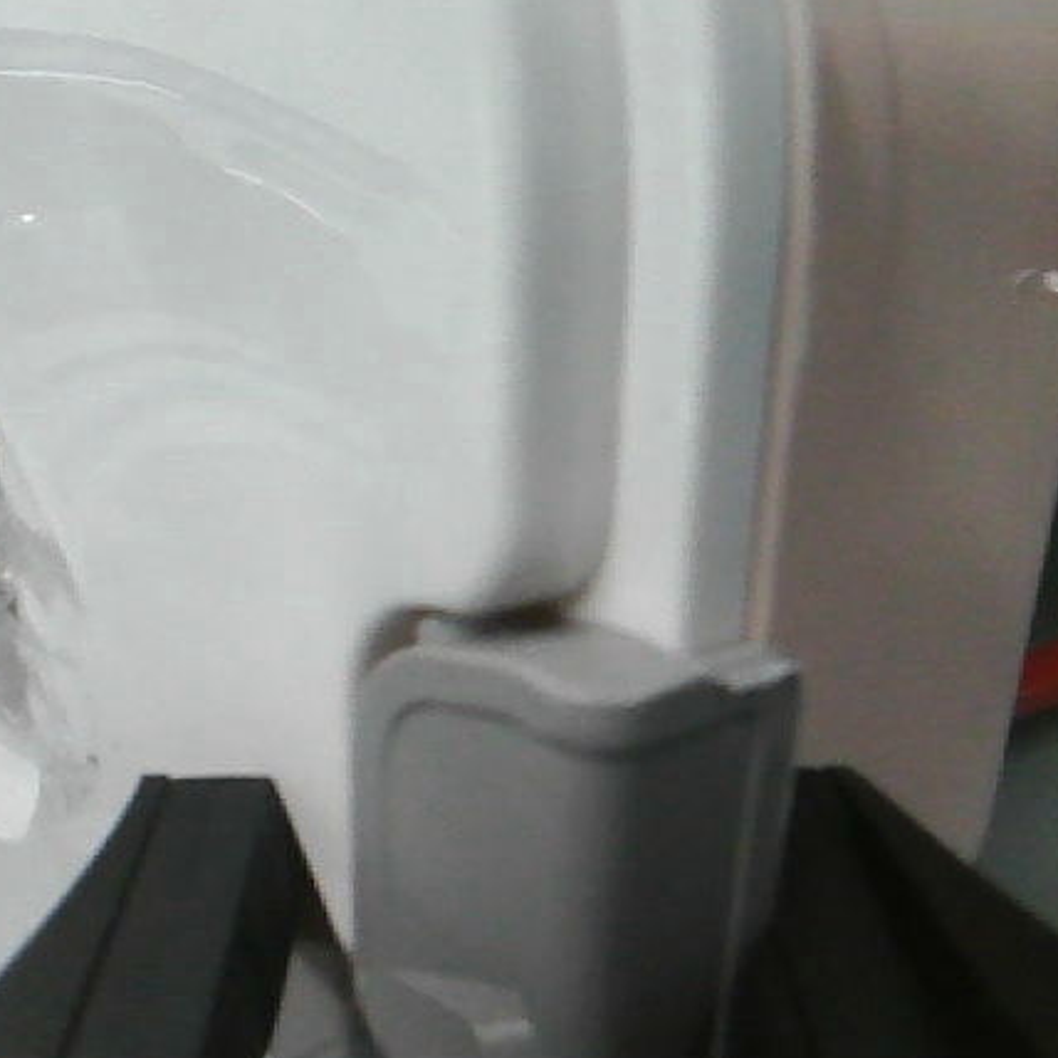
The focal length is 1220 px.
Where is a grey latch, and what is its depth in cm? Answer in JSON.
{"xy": [572, 789], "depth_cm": 8.0}
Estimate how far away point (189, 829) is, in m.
0.096
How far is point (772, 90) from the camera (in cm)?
7.7
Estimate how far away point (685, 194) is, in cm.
7.9
